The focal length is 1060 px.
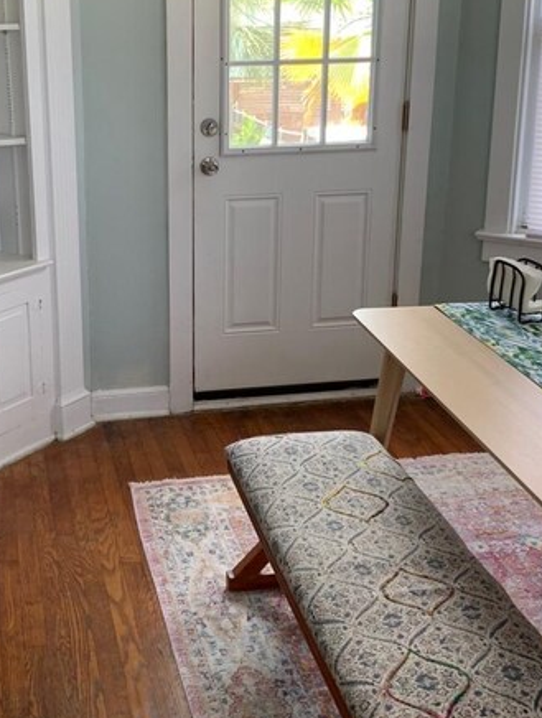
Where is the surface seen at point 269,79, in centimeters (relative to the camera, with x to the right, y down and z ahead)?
(-1, -100, 377)

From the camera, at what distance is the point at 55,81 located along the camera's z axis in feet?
11.1

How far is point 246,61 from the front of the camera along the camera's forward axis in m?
3.73

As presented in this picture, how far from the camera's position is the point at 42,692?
2.45 metres

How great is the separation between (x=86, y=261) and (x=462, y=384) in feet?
6.06

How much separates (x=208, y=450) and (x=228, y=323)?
0.53m

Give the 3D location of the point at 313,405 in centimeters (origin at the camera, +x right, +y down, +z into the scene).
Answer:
(16, 18, 417)

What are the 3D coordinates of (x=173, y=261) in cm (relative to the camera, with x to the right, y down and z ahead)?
(-36, -36, 386)

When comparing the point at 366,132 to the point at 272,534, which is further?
the point at 366,132

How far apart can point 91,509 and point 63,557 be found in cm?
30

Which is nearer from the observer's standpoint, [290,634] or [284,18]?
[290,634]

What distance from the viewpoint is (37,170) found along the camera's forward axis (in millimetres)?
3424

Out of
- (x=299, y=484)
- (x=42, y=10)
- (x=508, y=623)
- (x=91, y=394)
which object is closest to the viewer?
(x=508, y=623)

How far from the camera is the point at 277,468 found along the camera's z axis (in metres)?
2.48

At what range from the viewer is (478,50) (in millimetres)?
3850

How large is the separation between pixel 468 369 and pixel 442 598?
0.58 meters

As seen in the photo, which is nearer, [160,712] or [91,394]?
[160,712]

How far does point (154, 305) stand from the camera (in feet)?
12.8

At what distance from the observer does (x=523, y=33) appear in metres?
3.75

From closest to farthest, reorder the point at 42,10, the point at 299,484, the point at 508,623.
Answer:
1. the point at 508,623
2. the point at 299,484
3. the point at 42,10

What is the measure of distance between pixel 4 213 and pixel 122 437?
909 mm

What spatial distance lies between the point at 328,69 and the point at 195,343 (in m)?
1.12

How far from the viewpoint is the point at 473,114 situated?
12.9 feet
